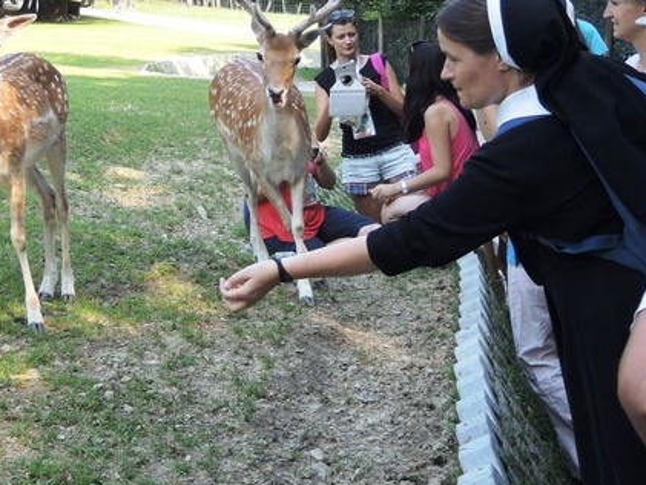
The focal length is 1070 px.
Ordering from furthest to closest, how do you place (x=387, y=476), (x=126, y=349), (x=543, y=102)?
(x=126, y=349)
(x=387, y=476)
(x=543, y=102)

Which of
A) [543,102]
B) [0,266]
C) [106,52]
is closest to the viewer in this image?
[543,102]

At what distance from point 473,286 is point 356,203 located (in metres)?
1.80

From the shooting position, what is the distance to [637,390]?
4.51 ft

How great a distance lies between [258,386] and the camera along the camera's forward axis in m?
5.71

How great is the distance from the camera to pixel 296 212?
7.51m

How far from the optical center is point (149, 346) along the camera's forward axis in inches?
241

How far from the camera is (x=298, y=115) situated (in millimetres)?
7712

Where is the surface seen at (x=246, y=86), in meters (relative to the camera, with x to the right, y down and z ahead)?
(-0.60, -1.23, 8.45)

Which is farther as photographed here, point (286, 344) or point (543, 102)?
point (286, 344)

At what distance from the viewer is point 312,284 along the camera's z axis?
7.47 m

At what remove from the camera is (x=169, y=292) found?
7.10 metres

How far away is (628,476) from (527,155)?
764 millimetres

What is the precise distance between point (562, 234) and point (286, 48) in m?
5.14

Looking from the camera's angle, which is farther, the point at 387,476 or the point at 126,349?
the point at 126,349

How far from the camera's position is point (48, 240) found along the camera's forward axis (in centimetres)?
702

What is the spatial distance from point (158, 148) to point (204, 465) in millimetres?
8254

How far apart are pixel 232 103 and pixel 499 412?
16.0 ft

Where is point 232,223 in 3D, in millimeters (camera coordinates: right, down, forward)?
(-780, -167, 9290)

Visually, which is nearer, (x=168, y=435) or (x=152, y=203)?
(x=168, y=435)

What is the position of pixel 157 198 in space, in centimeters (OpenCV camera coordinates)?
(-151, -40, 987)

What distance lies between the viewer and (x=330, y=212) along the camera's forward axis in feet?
26.3

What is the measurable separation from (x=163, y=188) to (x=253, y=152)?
2739mm
